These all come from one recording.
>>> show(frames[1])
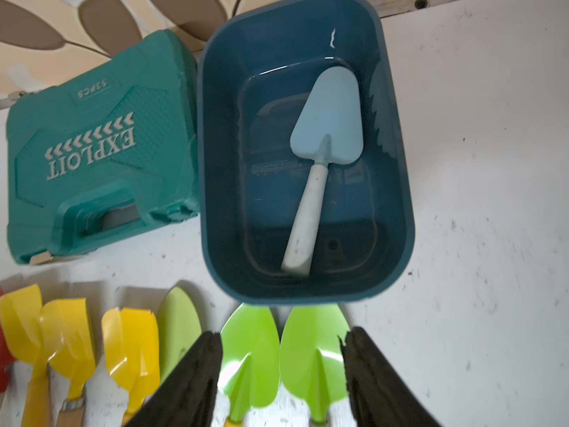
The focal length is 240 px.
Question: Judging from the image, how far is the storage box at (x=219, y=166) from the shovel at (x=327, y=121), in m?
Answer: 0.120

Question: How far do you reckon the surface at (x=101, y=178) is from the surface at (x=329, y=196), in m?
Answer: 0.236

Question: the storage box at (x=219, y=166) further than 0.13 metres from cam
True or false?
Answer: True.

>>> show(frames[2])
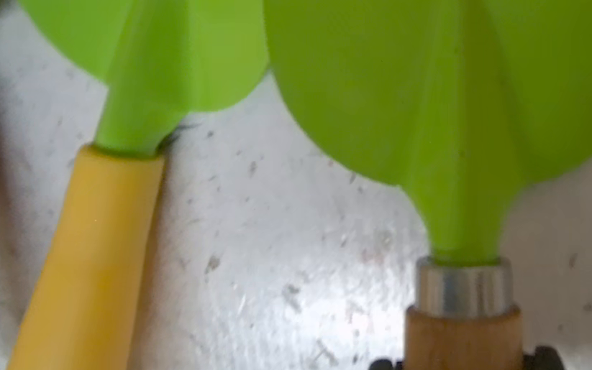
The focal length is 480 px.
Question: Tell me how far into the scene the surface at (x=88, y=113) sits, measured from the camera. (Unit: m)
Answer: 0.143

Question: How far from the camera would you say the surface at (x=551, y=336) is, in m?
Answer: 0.103

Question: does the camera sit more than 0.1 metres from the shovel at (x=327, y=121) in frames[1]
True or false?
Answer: True.

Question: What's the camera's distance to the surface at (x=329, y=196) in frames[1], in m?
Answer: 0.251

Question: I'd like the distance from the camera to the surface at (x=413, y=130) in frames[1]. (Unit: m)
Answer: 0.245

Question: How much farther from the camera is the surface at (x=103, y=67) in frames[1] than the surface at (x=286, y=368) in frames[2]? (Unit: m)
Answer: 0.121

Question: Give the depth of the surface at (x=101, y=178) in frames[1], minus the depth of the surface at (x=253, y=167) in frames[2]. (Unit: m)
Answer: 0.115

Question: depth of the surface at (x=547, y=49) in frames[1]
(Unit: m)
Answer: 0.236

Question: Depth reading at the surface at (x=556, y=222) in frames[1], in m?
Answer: 0.216

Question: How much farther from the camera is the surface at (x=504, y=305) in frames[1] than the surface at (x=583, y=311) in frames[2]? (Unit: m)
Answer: 0.117

